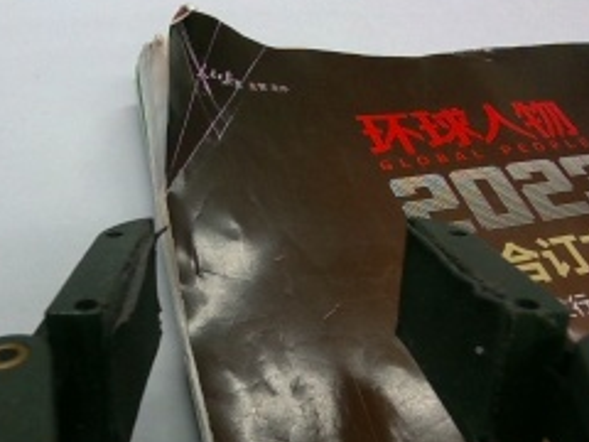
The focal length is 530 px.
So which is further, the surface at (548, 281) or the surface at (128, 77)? The surface at (128, 77).
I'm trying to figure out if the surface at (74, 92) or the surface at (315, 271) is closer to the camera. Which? The surface at (315, 271).
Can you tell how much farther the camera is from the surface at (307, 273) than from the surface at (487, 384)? 6.4 centimetres.
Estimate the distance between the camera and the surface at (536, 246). 15.9 centimetres.
